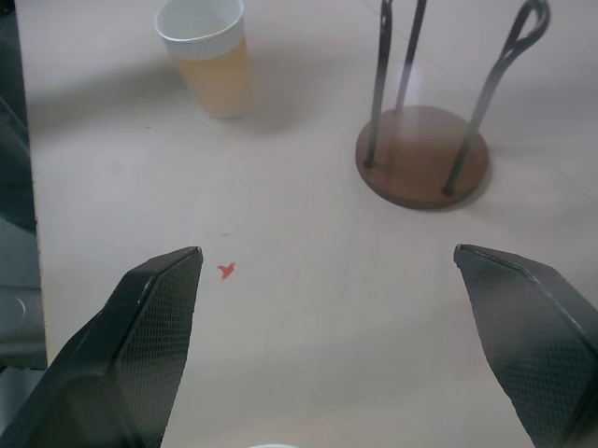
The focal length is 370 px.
the depth at the surface at [104, 337]? Measure in m. Digits only.
0.061
Looking at this photo, what's the depth of the surface at [54, 249]? Measure in m. Digits only.
0.292
How much distance separates the camera from the surface at [434, 133]? Measure in m. Digits only.
0.314
Which one is less deep in the scene, the surface at [344, 344] or the surface at [206, 56]?
surface at [344, 344]
Please report the distance between the lens and the surface at [201, 54]. Measure in m. Digits only.
0.291
What distance is the surface at [331, 328] from the camera at? Measure in m. Digits only.
0.240
Taking depth into account, what's the distance between the surface at [206, 56] and the surface at [331, 328]? Measure in m. Digits only.
0.229
